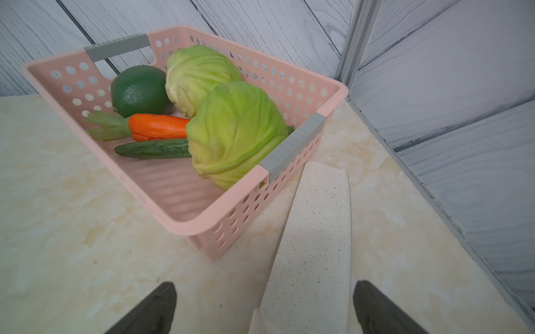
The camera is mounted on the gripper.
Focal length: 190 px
Q: Gripper aimed at the pink basket at (203, 223), within 5 cm? (Y/N)
A: Y
